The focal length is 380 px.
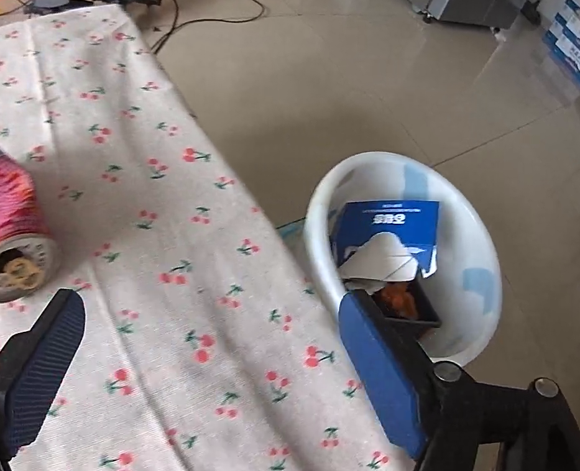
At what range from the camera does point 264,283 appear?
0.221m

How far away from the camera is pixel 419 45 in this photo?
47.96 inches

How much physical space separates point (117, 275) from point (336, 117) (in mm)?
729

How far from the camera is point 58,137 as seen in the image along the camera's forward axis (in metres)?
0.211

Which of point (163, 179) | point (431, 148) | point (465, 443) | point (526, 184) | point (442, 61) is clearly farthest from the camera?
point (442, 61)

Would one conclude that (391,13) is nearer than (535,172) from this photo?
No

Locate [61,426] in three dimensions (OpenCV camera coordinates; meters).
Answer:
(-0.103, 0.097, 0.143)

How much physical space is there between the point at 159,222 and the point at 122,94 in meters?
0.118

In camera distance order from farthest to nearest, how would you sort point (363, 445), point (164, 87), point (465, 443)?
1. point (164, 87)
2. point (363, 445)
3. point (465, 443)

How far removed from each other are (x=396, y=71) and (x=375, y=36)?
0.623 feet

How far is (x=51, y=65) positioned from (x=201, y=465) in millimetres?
297

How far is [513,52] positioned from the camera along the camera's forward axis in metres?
1.712

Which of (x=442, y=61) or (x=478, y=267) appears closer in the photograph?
(x=478, y=267)

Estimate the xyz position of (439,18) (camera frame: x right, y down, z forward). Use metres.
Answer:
(0.689, -0.885, 1.355)

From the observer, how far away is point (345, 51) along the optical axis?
1001mm

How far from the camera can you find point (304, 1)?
3.597ft

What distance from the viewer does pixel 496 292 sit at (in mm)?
297

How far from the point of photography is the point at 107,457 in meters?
0.144

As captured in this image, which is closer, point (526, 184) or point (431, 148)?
point (431, 148)

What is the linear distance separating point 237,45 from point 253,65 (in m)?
0.085

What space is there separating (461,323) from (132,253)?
279 millimetres

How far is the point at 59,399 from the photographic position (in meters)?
0.148

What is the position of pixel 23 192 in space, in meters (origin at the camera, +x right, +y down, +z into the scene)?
(-0.131, -0.019, 0.155)
